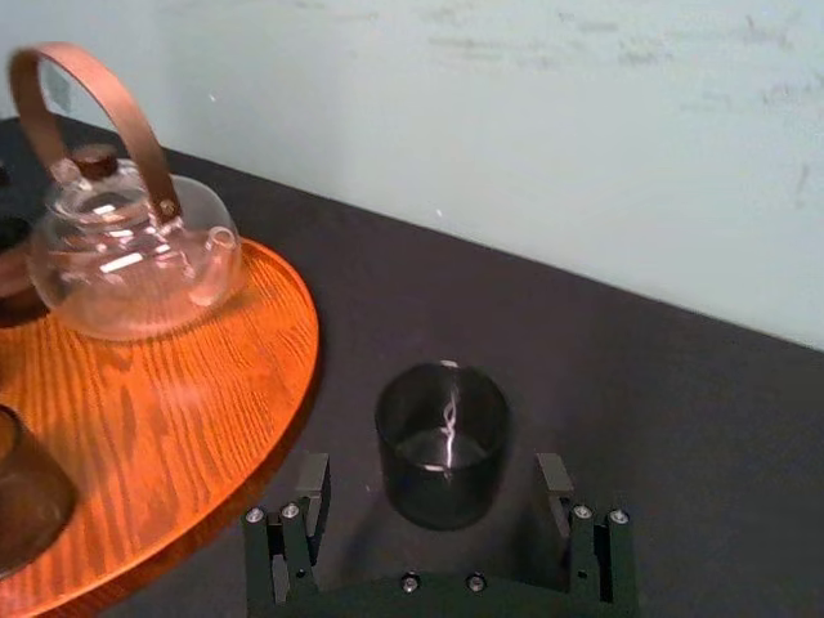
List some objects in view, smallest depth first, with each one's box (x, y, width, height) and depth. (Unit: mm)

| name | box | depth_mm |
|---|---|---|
| dark glass cup | [0, 406, 76, 172] | 241 |
| dark glass cup | [376, 362, 134, 168] | 297 |
| round wooden tray | [0, 241, 319, 376] | 298 |
| glass teapot | [9, 42, 233, 299] | 329 |

